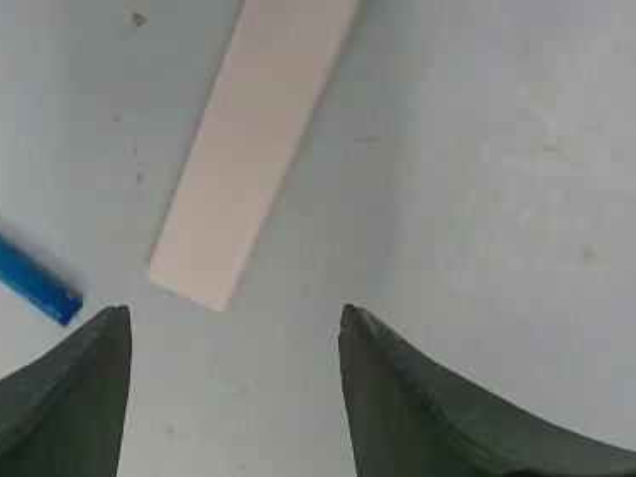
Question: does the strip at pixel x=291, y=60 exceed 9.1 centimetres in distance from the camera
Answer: Yes.

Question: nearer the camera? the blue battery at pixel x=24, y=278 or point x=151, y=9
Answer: point x=151, y=9

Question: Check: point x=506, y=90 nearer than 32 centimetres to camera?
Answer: Yes.

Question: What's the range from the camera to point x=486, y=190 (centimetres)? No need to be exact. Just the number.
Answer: 19

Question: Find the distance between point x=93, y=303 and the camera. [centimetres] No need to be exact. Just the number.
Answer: 22

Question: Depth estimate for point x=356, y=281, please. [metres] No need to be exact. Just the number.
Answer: 0.21

